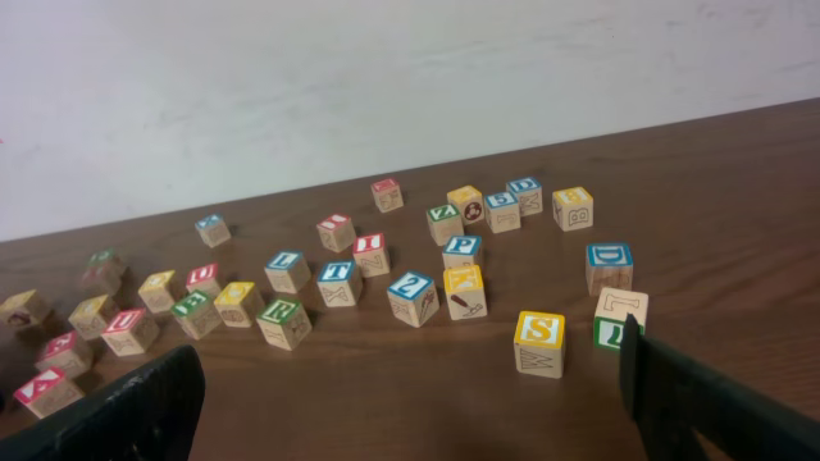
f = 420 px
1. Which piece, right or left, would the block at [540, 345] land in if the picture were sliced top to bottom at a point between the block at [540, 345] and the red-faced cube at [372, 256]?
right
2. Would the red-faced cube at [372, 256] need a longer hook than the block at [540, 345] to pull it in to the camera?
yes
3. If the photo were read like a map with north at the top, which of the red-faced cube at [372, 256] or the block at [540, 345] would be further south?
the block
4. If this photo were rotated a quarter turn counterclockwise, would the red-faced cube at [372, 256] end up below or above the block at [540, 345]?
below
5. If the block at [540, 345] gets picked up only if it is not closer to the camera than the red-faced cube at [372, 256], does the block at [540, 345] get picked up?
no
6. With y measured upward from the image's bottom edge, which of the block at [540, 345] or the red-faced cube at [372, 256] comes first when sorting by y descending?
the red-faced cube
